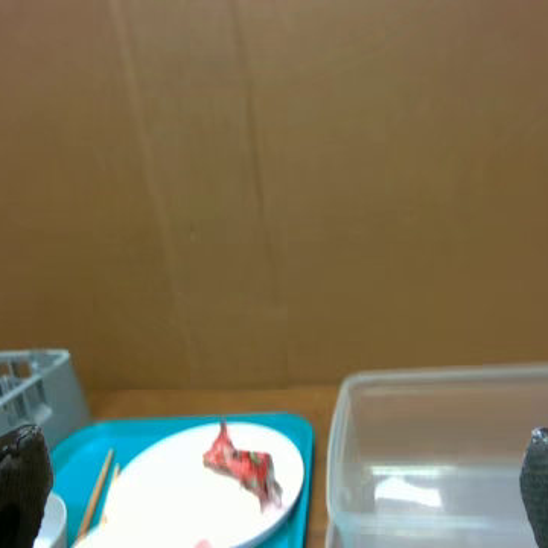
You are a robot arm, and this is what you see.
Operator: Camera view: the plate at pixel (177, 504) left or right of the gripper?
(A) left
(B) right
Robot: (A)
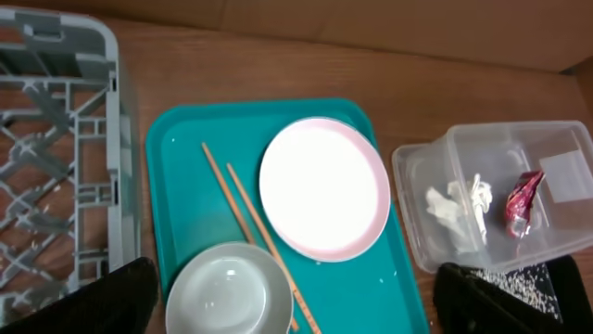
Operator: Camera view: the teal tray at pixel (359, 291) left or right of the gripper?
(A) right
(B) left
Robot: (A)
